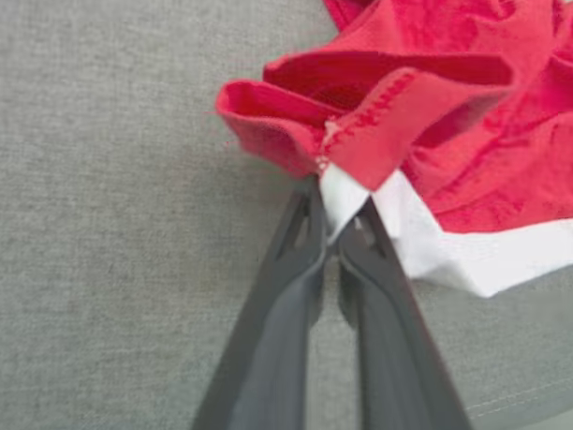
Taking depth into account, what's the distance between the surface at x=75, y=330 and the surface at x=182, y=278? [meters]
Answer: Roughly 0.036 m
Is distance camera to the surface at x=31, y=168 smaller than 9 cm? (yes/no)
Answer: No
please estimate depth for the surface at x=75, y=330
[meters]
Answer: Roughly 0.153 m
